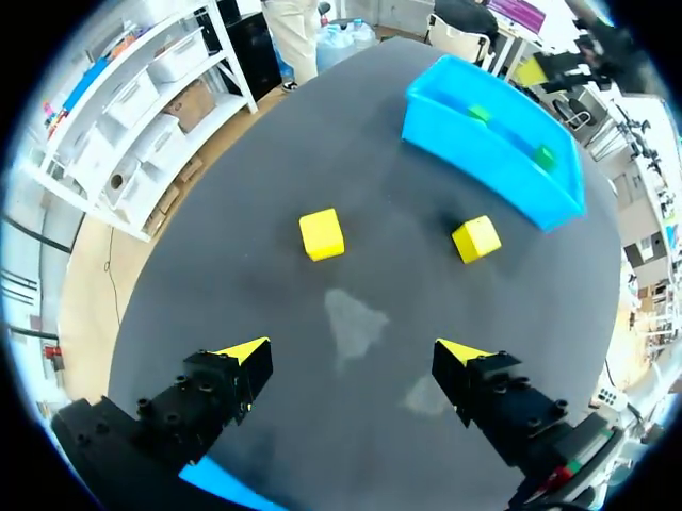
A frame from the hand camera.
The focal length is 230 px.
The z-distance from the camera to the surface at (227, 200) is 22 centimeters.
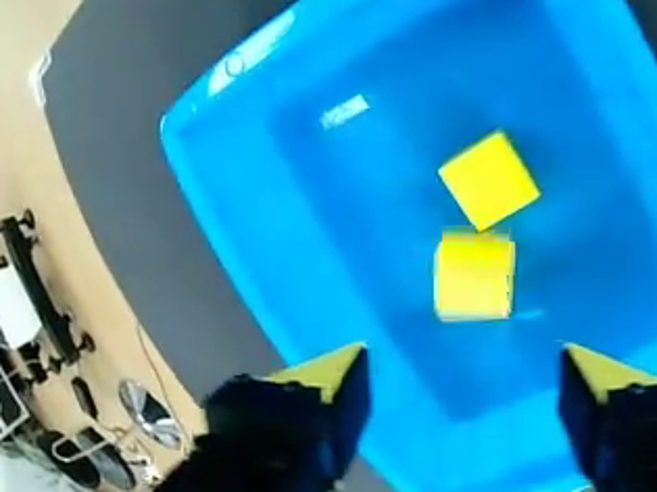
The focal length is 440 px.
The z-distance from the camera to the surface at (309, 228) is 23 centimeters.
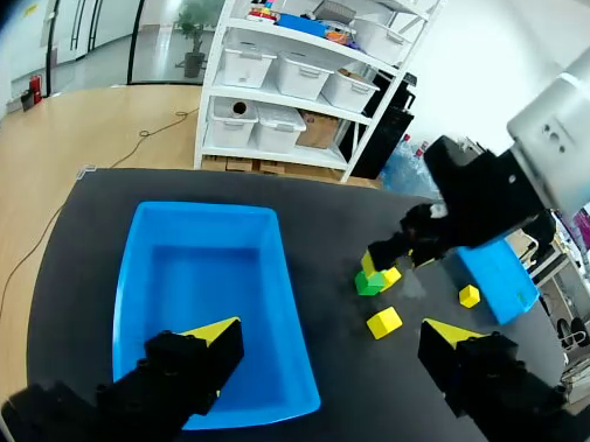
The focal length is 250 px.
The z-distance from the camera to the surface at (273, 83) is 142 centimeters.
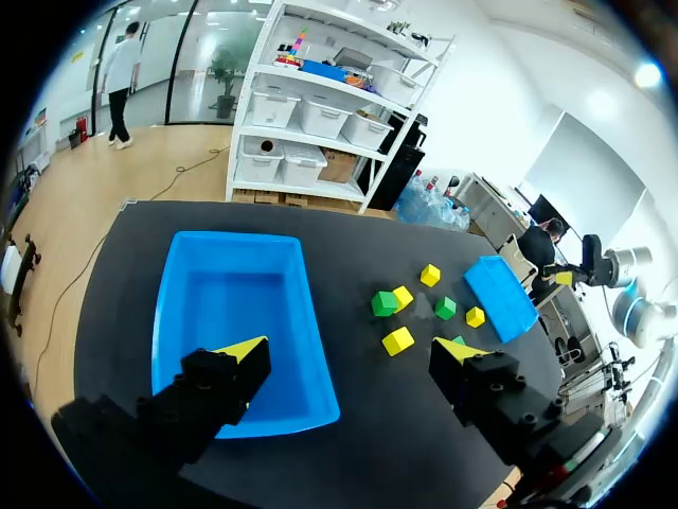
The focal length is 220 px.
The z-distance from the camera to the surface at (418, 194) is 190 centimeters.
